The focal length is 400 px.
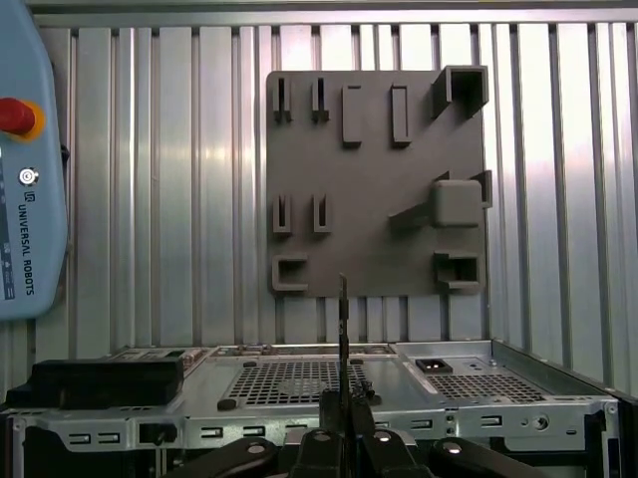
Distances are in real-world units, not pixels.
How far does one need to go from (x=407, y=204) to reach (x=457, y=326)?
0.413 ft

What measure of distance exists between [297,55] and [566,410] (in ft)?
1.187

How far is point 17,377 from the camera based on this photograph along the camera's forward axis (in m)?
0.367

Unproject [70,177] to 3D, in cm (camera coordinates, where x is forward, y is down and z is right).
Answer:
(37.7, -6.3, -24.0)

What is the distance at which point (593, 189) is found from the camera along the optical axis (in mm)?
384

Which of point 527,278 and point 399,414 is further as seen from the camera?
point 527,278

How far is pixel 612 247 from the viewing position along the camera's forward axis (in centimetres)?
38.2

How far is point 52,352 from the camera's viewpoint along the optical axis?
0.370 metres

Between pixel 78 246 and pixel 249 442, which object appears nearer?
pixel 249 442

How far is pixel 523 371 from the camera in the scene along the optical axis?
1.008 feet

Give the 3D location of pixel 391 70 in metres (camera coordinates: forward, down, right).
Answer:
(0.387, -0.171, 0.071)

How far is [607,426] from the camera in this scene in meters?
0.213

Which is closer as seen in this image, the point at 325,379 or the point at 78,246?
the point at 325,379

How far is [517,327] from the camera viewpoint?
0.378 meters

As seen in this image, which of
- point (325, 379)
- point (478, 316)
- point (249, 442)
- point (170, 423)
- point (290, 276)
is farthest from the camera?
point (478, 316)

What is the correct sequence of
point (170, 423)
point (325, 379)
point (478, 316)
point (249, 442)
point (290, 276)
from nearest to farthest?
1. point (249, 442)
2. point (170, 423)
3. point (325, 379)
4. point (290, 276)
5. point (478, 316)

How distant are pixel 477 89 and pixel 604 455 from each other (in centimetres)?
29.4

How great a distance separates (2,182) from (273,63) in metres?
0.268

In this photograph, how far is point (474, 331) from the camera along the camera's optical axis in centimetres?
37.7

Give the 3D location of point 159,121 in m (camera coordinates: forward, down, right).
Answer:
(0.381, -0.118, -0.155)

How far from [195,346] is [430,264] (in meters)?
0.236

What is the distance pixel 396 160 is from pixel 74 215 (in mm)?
314

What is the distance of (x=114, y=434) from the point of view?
0.202 metres
